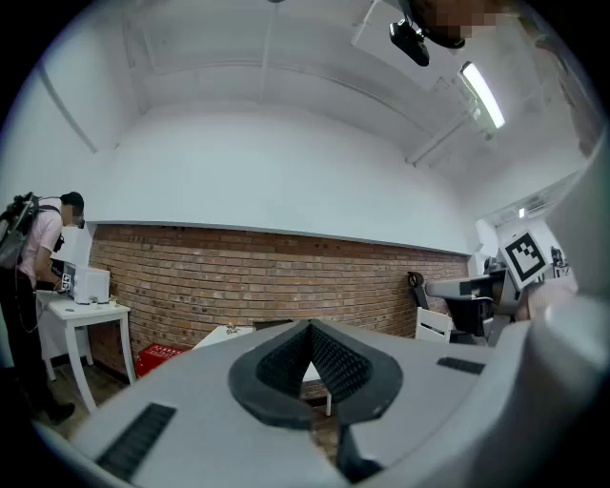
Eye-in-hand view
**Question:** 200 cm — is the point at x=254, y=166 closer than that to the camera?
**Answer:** yes

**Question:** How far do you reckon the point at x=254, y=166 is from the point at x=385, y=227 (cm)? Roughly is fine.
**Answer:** approximately 128 cm

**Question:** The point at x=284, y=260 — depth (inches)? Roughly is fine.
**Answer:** approximately 42 in

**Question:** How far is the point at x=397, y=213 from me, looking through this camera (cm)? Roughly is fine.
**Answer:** approximately 136 cm

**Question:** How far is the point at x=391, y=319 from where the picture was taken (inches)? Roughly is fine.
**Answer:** approximately 46 in

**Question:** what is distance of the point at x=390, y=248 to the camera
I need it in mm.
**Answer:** approximately 1382 mm

